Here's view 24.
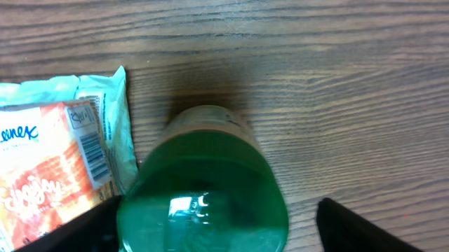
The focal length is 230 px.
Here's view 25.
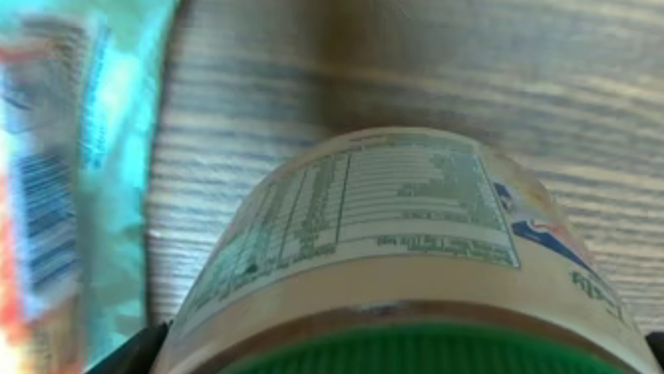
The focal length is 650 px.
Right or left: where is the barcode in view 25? left
